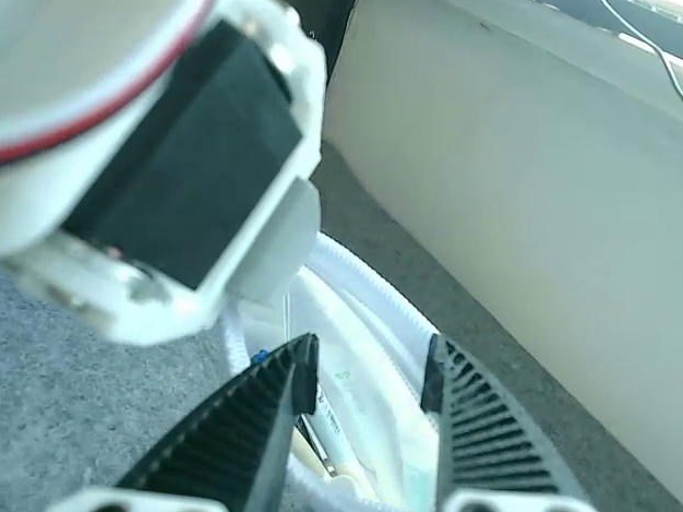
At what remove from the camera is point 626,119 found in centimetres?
39.3

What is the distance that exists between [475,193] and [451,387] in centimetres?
45.1

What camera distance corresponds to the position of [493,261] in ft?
1.72

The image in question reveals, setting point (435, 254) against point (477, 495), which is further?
point (435, 254)

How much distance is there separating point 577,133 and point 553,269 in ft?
0.42

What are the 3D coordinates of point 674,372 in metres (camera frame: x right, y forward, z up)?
(0.272, 0.395, -0.095)

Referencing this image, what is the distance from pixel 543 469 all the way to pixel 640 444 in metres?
0.44

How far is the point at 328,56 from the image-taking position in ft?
2.25

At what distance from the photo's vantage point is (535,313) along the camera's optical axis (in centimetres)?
49.5

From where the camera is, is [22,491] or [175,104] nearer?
[175,104]

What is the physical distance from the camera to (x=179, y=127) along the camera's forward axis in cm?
8.4

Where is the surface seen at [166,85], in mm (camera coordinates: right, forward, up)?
(-29, 83, 28)

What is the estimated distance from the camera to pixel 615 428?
1.471 feet

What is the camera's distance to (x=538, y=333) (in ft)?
1.63

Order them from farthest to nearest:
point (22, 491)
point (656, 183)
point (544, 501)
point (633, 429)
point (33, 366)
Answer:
point (633, 429)
point (656, 183)
point (33, 366)
point (22, 491)
point (544, 501)

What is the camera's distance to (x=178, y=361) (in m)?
0.36

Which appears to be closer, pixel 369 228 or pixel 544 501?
pixel 544 501

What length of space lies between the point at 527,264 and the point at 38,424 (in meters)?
0.43

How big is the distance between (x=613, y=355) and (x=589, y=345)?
22mm

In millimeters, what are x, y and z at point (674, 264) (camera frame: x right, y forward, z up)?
(261, 380, -7)

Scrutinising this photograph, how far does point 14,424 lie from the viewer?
0.961 feet

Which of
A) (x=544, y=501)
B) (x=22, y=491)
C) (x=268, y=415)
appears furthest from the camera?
(x=22, y=491)
